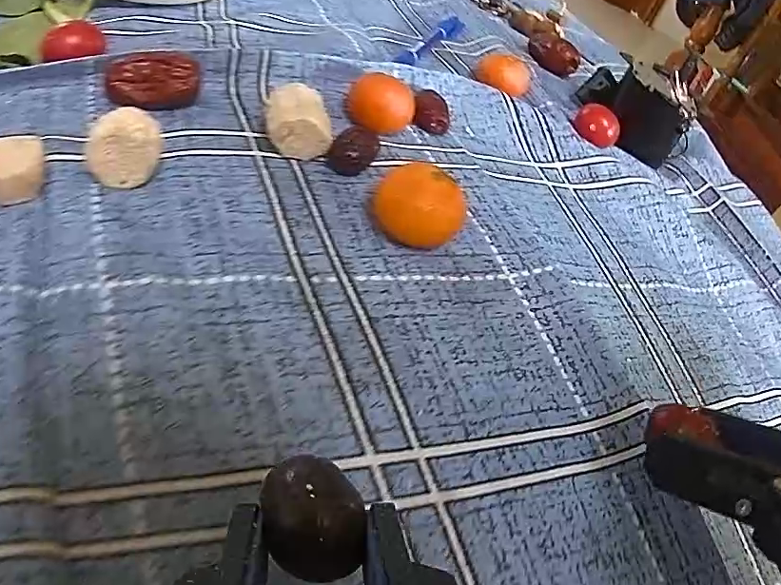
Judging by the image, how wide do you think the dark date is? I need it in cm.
2.1 cm
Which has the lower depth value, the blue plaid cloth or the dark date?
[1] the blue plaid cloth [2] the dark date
2
